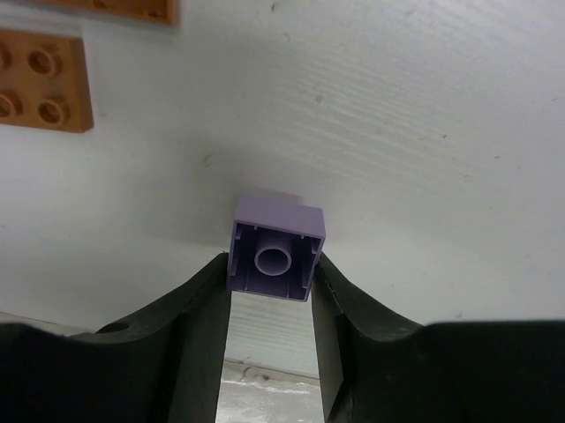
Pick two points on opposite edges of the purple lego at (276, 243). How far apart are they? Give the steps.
True span: about 3.8 cm
Edges: (268, 295), (283, 201)
Span in pixels = sqrt((283 - 268)^2 + (295 - 201)^2) = 95 px
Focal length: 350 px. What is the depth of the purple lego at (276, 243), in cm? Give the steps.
Depth = focal length * true span / span in pixels = 350 * 3.8 / 95 = 14.0 cm
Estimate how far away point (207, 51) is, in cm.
12.1
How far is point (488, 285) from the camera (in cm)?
17.5
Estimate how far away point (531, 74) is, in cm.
12.6
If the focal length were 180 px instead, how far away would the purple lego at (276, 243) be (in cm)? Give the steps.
Depth = focal length * true span / span in pixels = 180 * 3.8 / 95 = 7.2 cm
